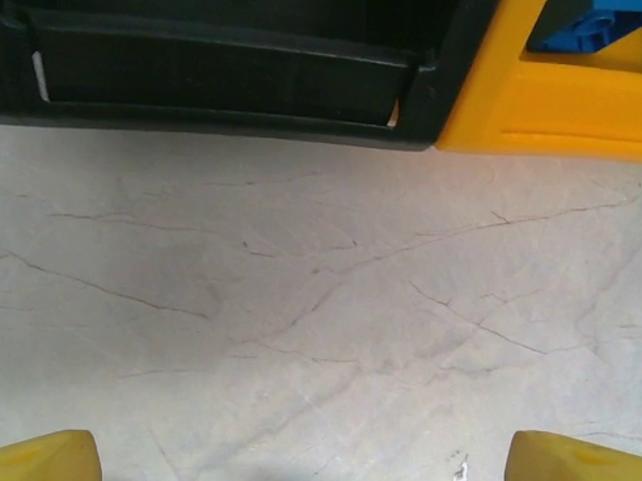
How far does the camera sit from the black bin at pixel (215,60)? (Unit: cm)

12.5 cm, roughly.

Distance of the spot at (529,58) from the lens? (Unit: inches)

Maybe 7.8 in.

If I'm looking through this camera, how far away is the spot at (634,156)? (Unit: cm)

Close to 17.4 cm.

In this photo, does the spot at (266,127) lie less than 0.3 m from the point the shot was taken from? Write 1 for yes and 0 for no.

1

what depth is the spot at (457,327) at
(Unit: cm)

I'd estimate 18.4 cm.

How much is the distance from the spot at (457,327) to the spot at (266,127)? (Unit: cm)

Close to 9.9 cm.

